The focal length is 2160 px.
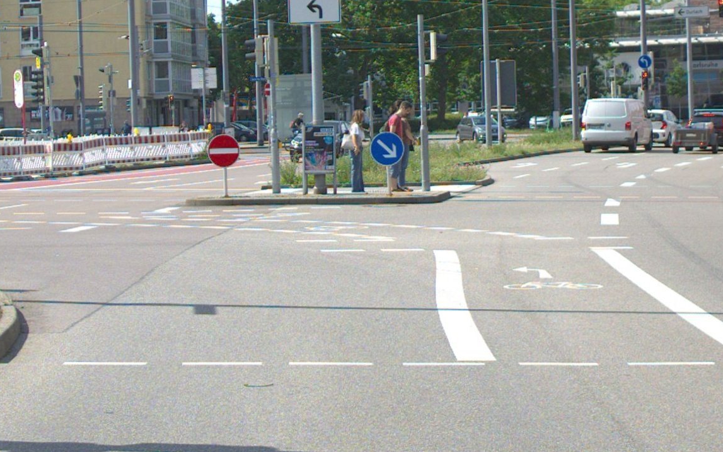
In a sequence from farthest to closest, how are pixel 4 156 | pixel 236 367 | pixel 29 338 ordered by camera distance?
1. pixel 4 156
2. pixel 29 338
3. pixel 236 367

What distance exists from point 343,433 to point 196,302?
7628mm

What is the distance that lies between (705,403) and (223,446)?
2966 millimetres

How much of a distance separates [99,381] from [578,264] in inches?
419

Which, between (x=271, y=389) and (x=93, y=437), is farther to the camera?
(x=271, y=389)

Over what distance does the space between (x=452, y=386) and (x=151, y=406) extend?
197 centimetres

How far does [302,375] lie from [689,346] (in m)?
3.08

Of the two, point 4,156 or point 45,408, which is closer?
point 45,408

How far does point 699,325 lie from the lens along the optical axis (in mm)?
16282

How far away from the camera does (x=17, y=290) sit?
733 inches

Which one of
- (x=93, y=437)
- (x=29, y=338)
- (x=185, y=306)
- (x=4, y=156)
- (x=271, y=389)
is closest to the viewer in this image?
(x=93, y=437)

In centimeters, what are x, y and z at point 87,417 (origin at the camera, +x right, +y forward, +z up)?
(-144, 1136, -100)

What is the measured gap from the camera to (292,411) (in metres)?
11.6

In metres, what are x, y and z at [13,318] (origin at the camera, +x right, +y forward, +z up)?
(-2.54, 15.70, -0.67)

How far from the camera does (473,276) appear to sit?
831 inches

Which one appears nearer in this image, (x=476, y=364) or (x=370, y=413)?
(x=370, y=413)

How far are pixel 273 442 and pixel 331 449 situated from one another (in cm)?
33

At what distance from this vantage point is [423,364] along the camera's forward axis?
13.9m

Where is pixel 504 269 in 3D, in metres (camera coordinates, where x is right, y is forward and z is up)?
(1.46, 22.16, -0.44)

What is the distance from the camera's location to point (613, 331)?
15848mm

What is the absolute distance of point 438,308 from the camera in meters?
17.7

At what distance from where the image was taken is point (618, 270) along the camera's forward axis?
21.8m

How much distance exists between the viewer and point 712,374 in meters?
13.2
